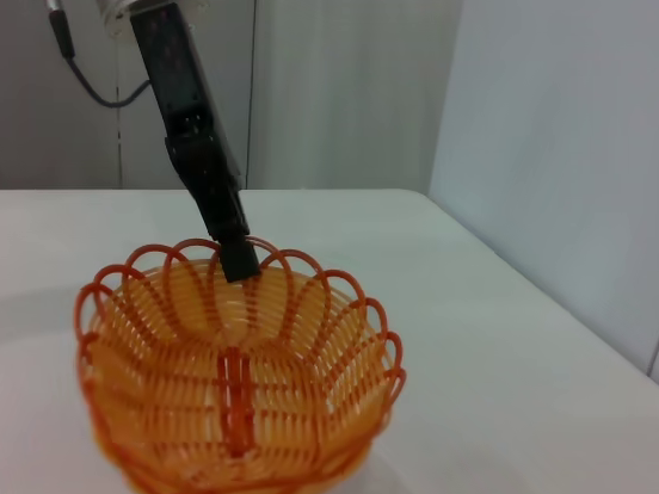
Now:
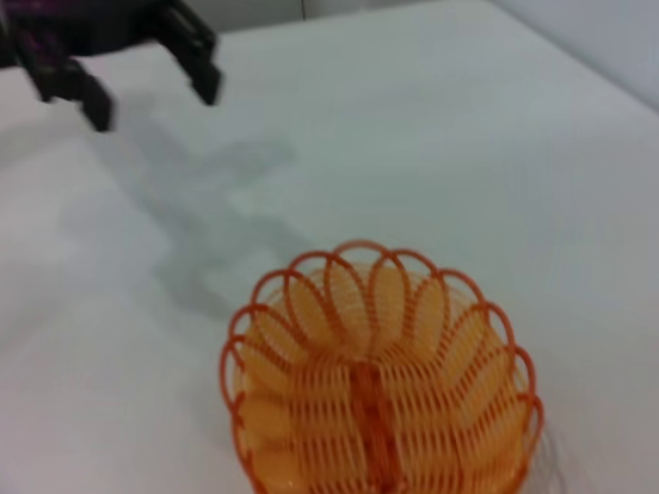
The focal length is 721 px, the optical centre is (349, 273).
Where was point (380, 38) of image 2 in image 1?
[325, 218]
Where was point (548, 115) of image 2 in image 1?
[477, 307]
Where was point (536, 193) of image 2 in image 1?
[464, 380]
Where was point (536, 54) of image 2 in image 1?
[467, 252]
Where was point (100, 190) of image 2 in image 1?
[26, 324]
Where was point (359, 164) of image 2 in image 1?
hidden
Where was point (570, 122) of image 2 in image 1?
[496, 317]
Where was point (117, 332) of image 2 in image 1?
[19, 477]
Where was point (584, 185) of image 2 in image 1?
[509, 377]
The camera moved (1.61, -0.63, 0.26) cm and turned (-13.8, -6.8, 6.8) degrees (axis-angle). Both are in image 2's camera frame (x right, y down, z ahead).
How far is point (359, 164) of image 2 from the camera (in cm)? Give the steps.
Same point in image 1: hidden, so can't triangulate
Depth ≈ 58.0 cm
